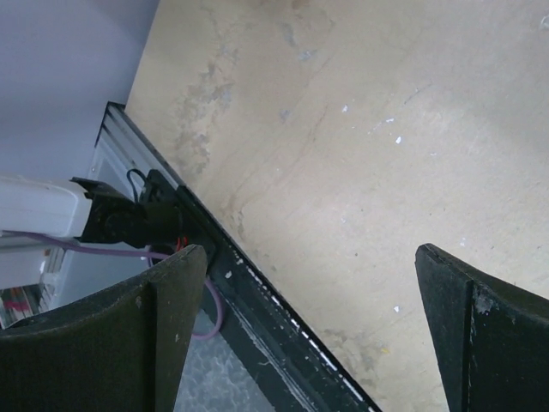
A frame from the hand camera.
| nearer to lens (the point at 422,87 / the point at 503,387) | point at 503,387 |
| farther from lens, the point at 140,141 or the point at 15,293 | point at 15,293 |
| direct distance the point at 278,392–the point at 140,141 (m) | 0.458 |
| foreground pick, the point at 399,176 vs the point at 226,379 | point at 399,176 |
